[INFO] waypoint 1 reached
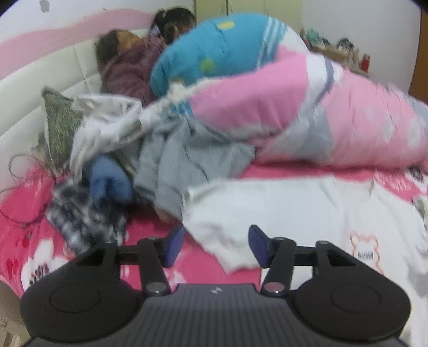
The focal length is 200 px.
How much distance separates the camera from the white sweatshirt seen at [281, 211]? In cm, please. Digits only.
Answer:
45.0
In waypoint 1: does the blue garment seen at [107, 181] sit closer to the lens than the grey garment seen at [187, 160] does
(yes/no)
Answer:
Yes.
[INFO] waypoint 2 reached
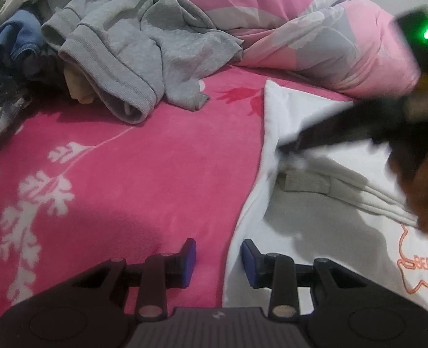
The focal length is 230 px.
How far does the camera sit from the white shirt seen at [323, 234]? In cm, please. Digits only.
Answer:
19.1
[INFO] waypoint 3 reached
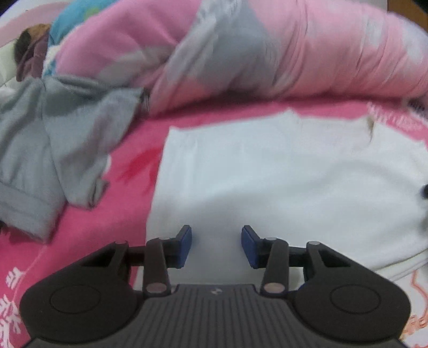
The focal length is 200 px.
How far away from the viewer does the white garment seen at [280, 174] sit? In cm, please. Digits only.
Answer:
19.2
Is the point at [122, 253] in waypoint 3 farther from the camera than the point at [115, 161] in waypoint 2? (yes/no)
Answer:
No.
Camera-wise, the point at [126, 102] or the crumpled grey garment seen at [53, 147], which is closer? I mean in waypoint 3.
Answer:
crumpled grey garment seen at [53, 147]
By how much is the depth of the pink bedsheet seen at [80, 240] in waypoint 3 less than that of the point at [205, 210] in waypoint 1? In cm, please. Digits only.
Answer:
21.0
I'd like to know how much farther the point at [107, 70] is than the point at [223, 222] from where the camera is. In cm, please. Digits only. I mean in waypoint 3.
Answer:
7.6
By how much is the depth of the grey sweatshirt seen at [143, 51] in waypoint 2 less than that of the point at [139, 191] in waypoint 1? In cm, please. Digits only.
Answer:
10.5
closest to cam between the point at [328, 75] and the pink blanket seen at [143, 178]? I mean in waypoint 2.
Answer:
pink blanket seen at [143, 178]
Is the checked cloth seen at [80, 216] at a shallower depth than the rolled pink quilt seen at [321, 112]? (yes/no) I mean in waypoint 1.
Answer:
Yes.
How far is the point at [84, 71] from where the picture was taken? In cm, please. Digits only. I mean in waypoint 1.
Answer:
63.4
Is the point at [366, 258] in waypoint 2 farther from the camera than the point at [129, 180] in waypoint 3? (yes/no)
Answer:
No.
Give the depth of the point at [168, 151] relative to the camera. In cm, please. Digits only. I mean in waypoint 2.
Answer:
23.1
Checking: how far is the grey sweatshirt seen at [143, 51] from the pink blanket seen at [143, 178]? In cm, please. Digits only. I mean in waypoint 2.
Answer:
17.9
